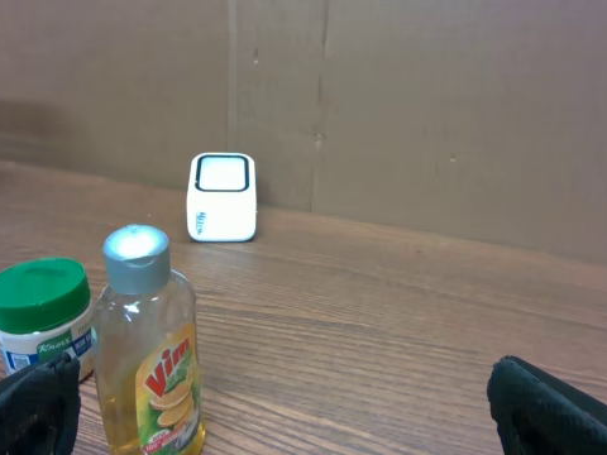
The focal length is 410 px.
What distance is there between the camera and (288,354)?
36.6 centimetres

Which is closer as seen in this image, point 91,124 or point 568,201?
point 568,201

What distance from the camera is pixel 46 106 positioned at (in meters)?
0.737

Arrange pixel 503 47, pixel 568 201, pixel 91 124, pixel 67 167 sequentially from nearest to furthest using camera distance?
pixel 503 47 → pixel 568 201 → pixel 91 124 → pixel 67 167

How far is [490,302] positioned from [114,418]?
0.393 metres

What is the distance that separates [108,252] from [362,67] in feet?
1.491

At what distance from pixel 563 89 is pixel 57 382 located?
0.592 metres

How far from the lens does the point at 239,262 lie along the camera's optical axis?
50.5 centimetres

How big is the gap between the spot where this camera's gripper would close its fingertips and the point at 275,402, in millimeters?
245

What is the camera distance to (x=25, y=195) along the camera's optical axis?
64.6 cm

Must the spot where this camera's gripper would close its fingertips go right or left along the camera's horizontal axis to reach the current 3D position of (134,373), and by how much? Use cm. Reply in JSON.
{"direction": "left", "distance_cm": 8.7}

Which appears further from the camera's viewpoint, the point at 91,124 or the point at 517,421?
the point at 91,124

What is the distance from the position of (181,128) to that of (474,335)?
0.530 m

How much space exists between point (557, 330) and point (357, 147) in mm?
338

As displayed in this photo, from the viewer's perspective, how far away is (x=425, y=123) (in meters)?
0.561

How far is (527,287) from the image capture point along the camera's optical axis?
0.495m

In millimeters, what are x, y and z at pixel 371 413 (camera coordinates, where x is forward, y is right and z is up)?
(314, 52, -142)

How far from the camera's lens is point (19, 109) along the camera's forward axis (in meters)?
0.757

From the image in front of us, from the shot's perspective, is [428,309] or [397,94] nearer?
[428,309]

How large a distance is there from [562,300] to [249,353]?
0.364 meters

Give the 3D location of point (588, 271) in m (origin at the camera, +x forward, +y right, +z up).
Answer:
(0.543, 0.375, -0.057)

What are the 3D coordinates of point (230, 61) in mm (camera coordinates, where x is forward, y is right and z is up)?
(604, -108, 247)

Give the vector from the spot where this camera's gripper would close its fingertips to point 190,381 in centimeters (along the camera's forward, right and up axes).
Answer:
(14.5, -6.5, -5.6)

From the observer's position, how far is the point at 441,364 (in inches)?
14.42

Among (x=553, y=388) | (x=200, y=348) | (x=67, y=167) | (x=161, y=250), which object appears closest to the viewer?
(x=553, y=388)

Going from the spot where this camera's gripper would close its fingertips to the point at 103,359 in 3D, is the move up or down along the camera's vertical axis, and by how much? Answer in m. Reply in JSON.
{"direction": "down", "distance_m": 0.036}

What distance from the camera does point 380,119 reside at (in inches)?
22.70
